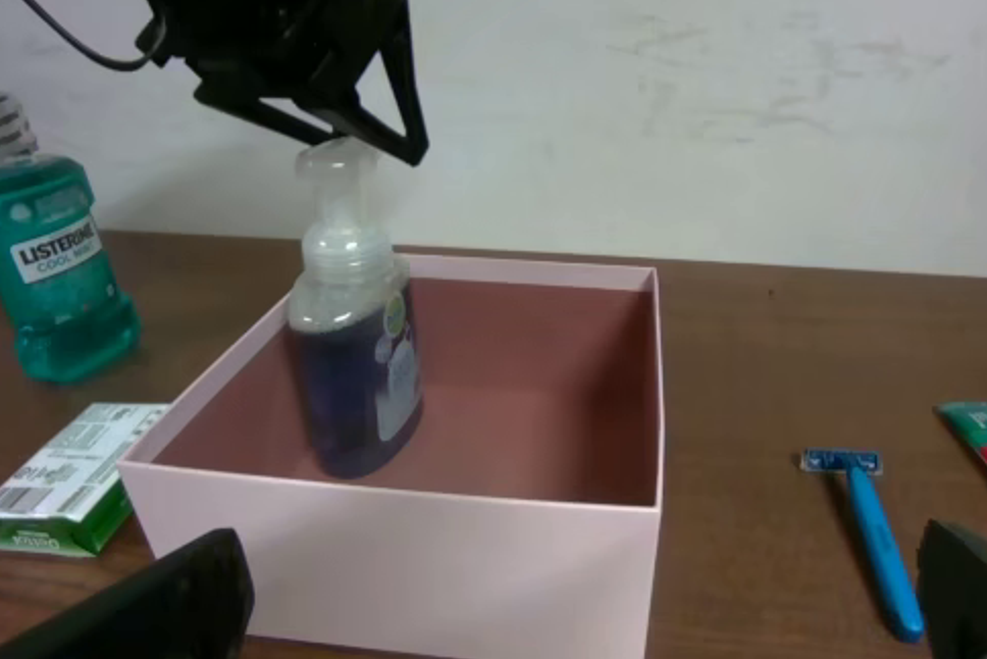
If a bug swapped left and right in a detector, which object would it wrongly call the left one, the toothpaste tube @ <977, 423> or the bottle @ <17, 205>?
the toothpaste tube
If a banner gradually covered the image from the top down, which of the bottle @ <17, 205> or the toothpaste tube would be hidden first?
the bottle
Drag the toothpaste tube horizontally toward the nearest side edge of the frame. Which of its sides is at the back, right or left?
left
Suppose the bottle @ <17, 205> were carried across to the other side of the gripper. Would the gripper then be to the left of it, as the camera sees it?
yes
